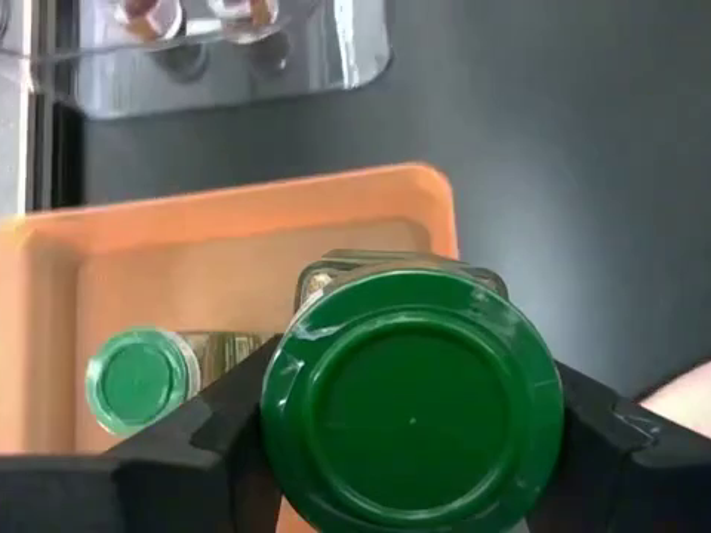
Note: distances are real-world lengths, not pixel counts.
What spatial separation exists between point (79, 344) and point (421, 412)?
31.0 cm

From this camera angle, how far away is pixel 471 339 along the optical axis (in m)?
0.07

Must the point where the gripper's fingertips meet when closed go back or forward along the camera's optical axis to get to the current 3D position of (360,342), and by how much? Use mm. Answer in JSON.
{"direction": "back", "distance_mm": 41}

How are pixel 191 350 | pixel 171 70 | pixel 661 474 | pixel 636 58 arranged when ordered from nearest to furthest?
1. pixel 661 474
2. pixel 191 350
3. pixel 636 58
4. pixel 171 70

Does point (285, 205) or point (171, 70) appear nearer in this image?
point (285, 205)

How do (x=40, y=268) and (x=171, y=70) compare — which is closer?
(x=40, y=268)

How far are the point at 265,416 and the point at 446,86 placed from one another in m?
0.29

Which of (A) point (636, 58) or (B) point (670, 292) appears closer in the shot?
(B) point (670, 292)

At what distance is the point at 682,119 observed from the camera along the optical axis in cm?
28.9

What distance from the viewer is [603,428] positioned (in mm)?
64

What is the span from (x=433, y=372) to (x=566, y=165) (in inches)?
10.41

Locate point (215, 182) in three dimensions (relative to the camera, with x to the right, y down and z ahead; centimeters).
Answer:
(-9.4, -5.6, 32.1)

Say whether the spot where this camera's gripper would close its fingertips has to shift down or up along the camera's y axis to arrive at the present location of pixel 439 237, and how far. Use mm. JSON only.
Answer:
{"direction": "up", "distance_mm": 36}

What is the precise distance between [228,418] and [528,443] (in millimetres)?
42

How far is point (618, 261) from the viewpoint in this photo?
0.28m

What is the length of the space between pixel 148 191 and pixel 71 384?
5.33 inches

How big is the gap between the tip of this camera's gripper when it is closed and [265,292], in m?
0.20

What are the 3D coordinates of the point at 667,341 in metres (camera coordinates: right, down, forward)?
(0.175, 0.042, 0.270)

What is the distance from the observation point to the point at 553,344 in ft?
0.91

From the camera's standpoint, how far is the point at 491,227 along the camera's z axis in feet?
0.96

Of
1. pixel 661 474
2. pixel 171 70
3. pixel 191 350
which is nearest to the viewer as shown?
pixel 661 474

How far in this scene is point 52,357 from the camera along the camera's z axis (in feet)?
0.96

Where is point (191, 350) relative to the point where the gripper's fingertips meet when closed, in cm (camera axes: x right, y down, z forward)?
(-7.7, 1.5, 8.8)

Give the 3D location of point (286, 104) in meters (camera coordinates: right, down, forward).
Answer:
(-0.047, -0.109, 0.324)

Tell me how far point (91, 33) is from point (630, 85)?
0.37 meters

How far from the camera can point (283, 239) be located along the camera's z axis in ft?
1.00

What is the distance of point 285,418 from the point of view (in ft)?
0.23
